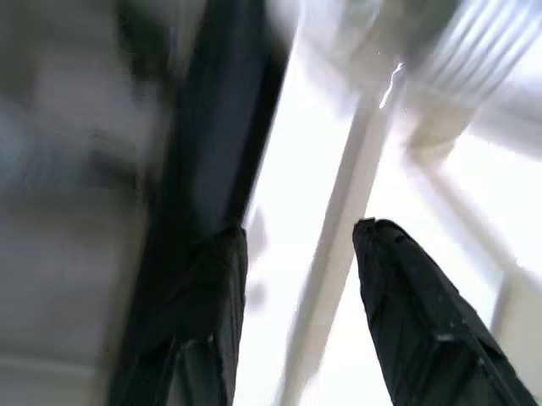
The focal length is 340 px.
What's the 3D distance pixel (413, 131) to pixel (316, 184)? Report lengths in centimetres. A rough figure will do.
Somewhere around 5 cm.
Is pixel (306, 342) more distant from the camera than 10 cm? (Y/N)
Y
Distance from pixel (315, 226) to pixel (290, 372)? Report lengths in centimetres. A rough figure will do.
Somewhere around 7 cm.
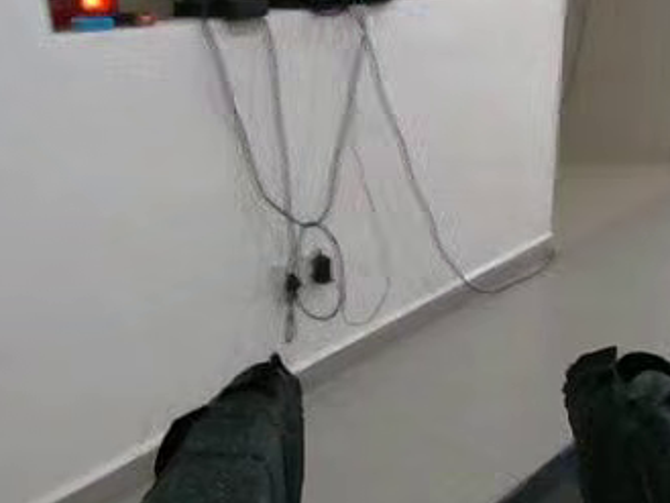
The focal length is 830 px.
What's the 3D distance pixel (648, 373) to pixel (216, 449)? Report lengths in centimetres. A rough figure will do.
Somewhere around 5 cm.
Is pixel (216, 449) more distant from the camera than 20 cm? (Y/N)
N
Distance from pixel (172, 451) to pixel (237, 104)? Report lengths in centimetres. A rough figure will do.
Somewhere around 147 cm.
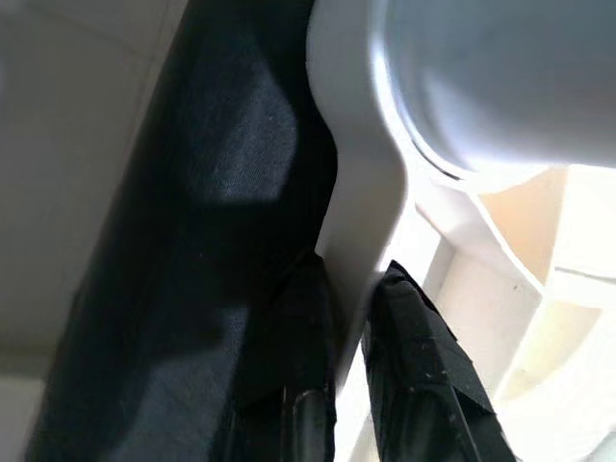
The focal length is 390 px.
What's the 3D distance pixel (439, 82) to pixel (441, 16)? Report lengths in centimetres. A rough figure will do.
Somewhere around 1 cm.
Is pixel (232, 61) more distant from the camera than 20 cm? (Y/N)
N
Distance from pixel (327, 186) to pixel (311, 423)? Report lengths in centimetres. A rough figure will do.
Somewhere around 6 cm.
